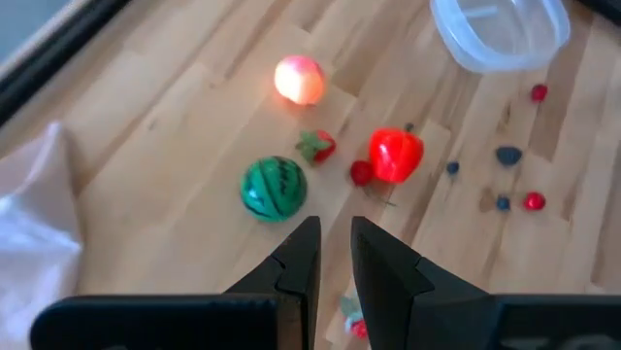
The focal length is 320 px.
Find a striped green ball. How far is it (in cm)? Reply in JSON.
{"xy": [273, 192], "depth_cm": 26.8}
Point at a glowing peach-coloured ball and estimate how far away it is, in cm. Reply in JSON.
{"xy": [298, 77], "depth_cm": 31.9}
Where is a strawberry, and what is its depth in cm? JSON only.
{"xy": [315, 146], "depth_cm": 32.0}
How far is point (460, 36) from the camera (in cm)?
37.4
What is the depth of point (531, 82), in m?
0.44
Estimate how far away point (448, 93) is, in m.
0.40
